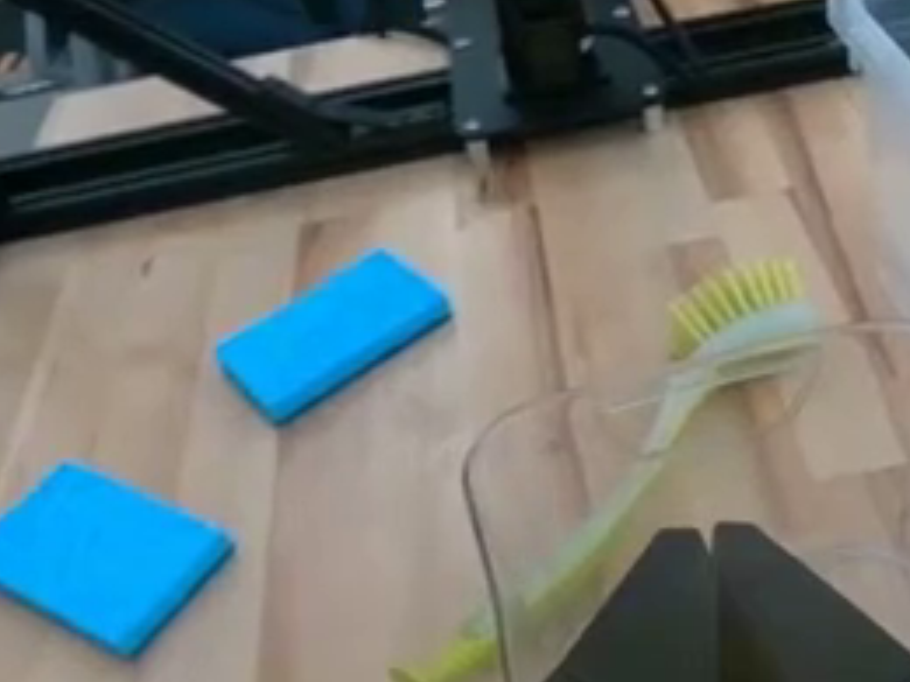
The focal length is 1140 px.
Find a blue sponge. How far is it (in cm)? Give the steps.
Position in the image: (99, 554)
Edge pixels: (62, 620), (132, 491)
Apparent size = sqrt((132 - 62)**2 + (620 - 491)**2) = 147 px
True size ~ 6.4 cm
Distance from the camera = focal length * true size / apparent size = 1140 * 6.4 / 147 = 49.6 cm
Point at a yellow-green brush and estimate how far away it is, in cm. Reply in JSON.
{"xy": [743, 320], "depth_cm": 50.6}
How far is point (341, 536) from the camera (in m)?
0.484
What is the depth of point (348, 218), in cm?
65.9
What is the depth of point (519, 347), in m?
0.554
